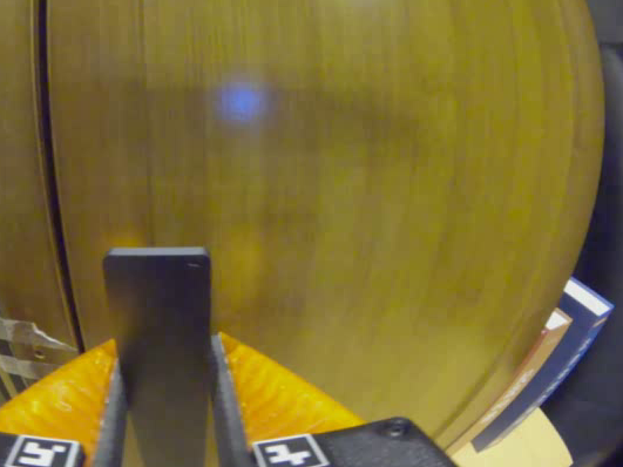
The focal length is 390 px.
How much distance separates the camera from the point at (381, 20)? [inches] Answer in a sentence.
The camera is 4.5 inches from the point at (381, 20).

What's the camera depth reading for the point at (245, 7)? [inches] Answer in a sentence.
I'd say 3.9 inches.

Estimate depth: the point at (33, 88). [inches] Tell me briefly.
3.4 inches or so.

Camera-to-point at (263, 309) range? [inches] Answer in a sentence.
That's 5.9 inches.

In terms of depth, which comes first from the camera: the point at (237, 243) or the point at (342, 393)? Tell me briefly.
Should be the point at (237, 243).

What's the camera's distance to the point at (435, 293)? [inches] Tell me briefly.
Around 7.0 inches.

